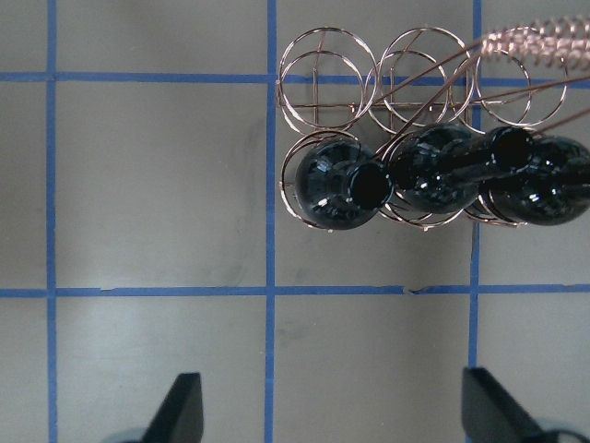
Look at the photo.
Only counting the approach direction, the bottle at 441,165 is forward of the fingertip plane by 15.4 cm.
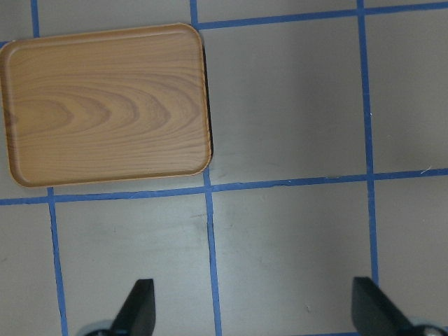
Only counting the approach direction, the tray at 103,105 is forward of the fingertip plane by 34.3 cm.
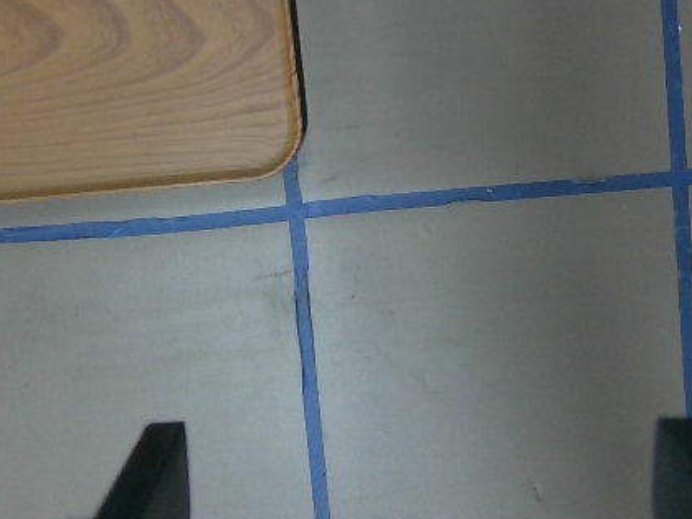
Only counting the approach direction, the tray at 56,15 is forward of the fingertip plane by 33.8 cm.
